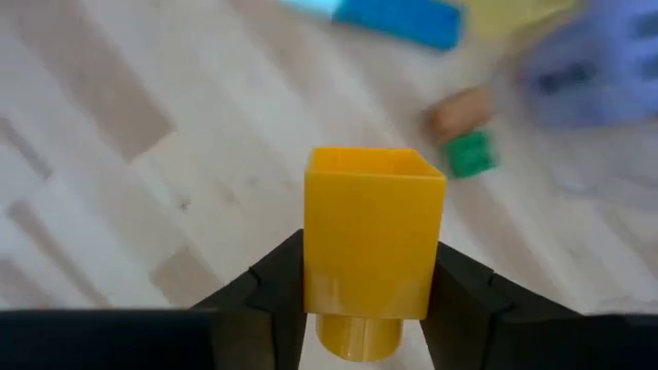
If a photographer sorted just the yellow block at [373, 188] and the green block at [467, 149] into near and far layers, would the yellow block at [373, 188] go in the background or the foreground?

the foreground

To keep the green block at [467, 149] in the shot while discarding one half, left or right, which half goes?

left

